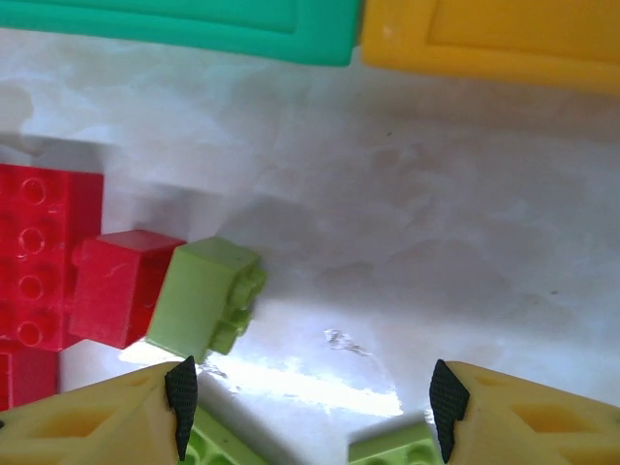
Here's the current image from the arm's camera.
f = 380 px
| in-hand camera vertical offset from the tool axis to the small red brick at column 121, row 287 | 0.009 metres up |
| the lime brick at column 208, row 295 depth along approach from the fingertips | 0.026 metres |
| horizontal and vertical gripper correction for the lime brick at column 208, row 295 | 0.031 metres to the left; 0.007 metres up |
| TCP to the small red brick at column 121, row 287 along tool axis | 0.028 metres |
| the small red brick at column 121, row 287 horizontal offset from tool tip | 0.057 metres to the left |
